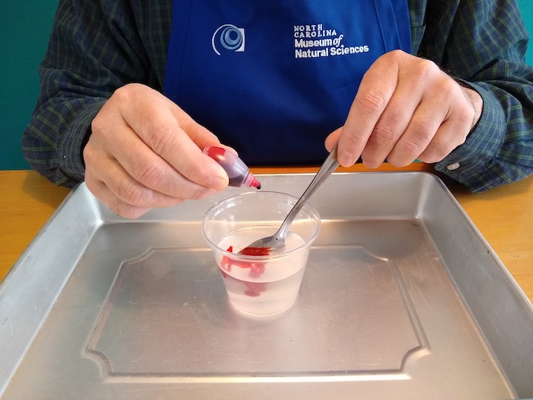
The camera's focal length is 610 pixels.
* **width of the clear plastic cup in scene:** 4 in
